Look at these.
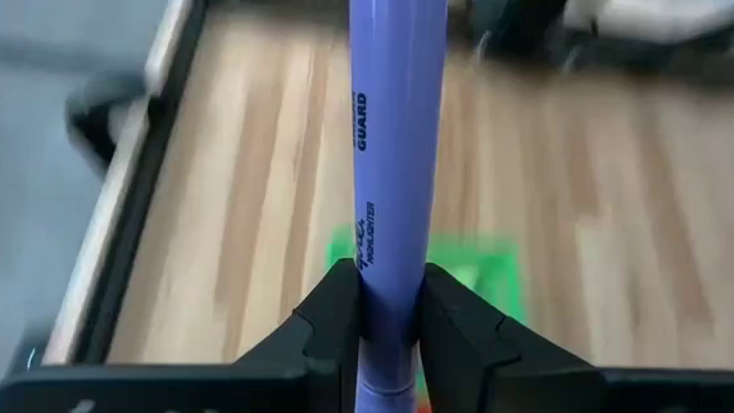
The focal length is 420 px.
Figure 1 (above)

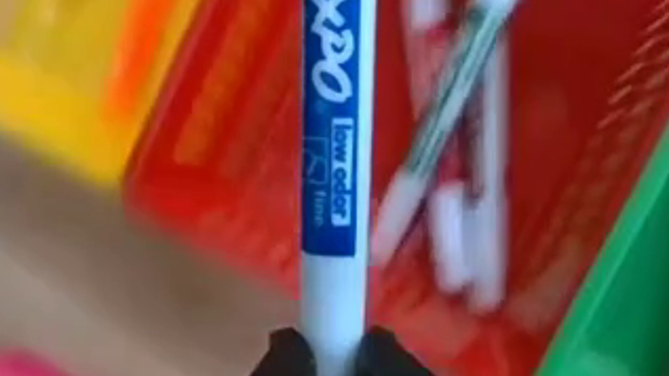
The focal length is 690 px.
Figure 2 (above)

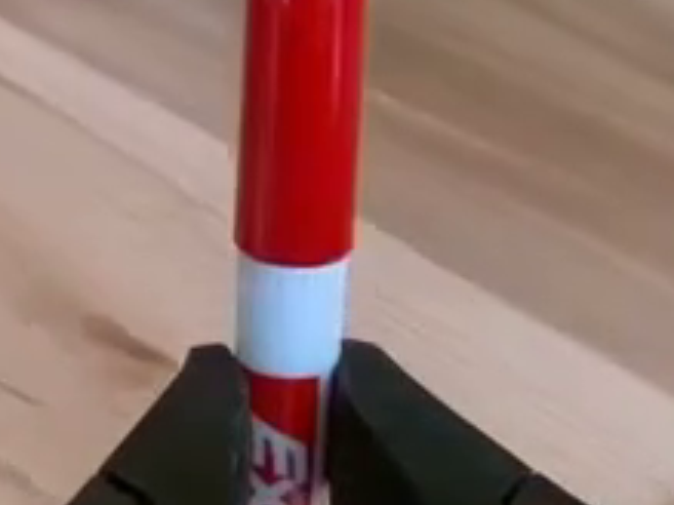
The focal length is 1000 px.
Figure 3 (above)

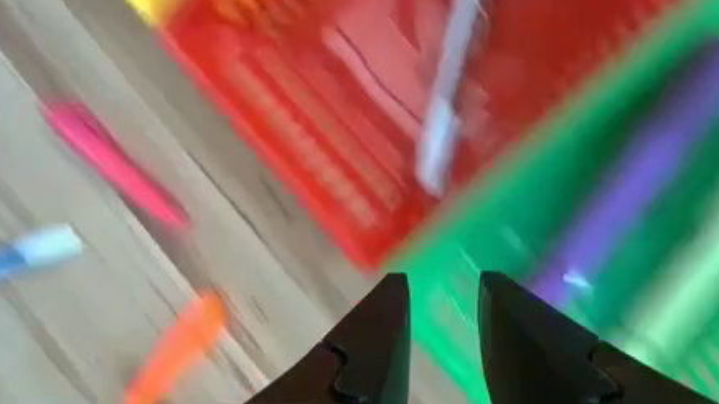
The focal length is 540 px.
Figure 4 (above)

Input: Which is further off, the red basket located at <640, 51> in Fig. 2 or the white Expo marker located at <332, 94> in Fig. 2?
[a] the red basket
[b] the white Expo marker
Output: [a]
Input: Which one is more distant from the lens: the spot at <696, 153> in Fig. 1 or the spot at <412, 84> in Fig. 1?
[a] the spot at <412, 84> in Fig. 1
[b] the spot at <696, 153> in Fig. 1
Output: [b]
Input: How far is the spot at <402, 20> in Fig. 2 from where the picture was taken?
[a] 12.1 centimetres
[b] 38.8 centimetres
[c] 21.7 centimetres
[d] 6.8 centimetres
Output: [c]
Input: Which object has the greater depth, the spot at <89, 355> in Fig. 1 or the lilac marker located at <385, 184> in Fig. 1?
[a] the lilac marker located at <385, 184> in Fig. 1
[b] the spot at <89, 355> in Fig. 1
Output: [b]
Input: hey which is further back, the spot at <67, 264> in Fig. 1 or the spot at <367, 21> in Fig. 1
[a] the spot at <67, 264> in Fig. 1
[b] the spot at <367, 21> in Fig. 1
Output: [a]
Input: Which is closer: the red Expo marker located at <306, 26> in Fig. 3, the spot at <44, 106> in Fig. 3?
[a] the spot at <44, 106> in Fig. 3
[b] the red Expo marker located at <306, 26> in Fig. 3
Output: [b]
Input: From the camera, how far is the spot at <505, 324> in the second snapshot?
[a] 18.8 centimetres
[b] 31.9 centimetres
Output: [a]
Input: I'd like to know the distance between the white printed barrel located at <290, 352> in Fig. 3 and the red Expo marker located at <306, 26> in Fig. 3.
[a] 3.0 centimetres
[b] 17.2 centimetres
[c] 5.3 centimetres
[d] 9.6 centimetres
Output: [a]
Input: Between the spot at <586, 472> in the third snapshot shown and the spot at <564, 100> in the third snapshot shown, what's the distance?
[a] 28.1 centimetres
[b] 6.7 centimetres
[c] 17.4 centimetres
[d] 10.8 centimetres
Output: [b]
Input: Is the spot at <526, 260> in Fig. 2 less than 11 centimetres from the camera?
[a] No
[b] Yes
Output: [a]
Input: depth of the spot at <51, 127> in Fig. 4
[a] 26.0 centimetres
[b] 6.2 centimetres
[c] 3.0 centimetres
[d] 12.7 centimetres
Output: [a]
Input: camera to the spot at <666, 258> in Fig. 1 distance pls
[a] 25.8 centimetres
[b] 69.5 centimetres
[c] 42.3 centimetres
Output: [c]
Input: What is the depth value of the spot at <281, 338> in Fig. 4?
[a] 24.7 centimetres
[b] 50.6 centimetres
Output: [a]
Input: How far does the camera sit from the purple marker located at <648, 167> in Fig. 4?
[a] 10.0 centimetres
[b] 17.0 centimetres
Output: [b]
